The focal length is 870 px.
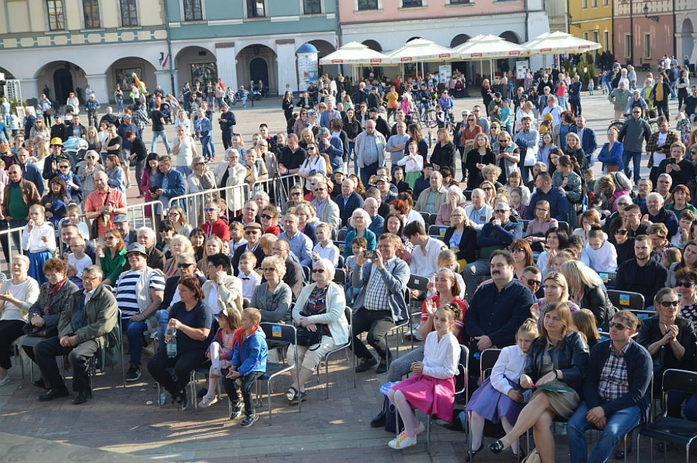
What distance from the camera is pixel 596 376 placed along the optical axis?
6582 mm

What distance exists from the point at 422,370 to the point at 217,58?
43.5 m

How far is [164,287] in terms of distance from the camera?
9.12 meters

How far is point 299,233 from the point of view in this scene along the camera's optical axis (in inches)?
403

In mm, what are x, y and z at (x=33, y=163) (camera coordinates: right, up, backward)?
(-5277, 1133, -14555)

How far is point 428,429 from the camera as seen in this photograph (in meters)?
7.04

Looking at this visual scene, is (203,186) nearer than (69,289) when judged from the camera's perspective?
No

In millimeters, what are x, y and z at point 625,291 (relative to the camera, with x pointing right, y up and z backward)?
(2649, -575, -8312)

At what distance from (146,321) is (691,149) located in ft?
29.0

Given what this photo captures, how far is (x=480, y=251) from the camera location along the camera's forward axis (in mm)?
10367

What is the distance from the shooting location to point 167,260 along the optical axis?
32.8 ft

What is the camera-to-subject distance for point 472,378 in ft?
24.9

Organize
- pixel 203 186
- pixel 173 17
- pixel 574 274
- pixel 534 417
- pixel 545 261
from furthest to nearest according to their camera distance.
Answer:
pixel 173 17
pixel 203 186
pixel 545 261
pixel 574 274
pixel 534 417

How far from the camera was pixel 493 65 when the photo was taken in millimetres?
44625

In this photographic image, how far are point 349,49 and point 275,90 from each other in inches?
652

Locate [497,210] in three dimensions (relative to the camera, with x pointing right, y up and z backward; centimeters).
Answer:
(176, 25, -1030)

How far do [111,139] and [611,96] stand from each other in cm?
1448

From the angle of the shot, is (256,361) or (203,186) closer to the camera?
(256,361)

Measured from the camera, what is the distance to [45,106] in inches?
1382

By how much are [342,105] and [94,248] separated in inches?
526

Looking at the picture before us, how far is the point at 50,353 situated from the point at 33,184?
16.4ft

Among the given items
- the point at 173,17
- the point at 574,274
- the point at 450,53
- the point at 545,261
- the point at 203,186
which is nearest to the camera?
the point at 574,274

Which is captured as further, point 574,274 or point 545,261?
point 545,261
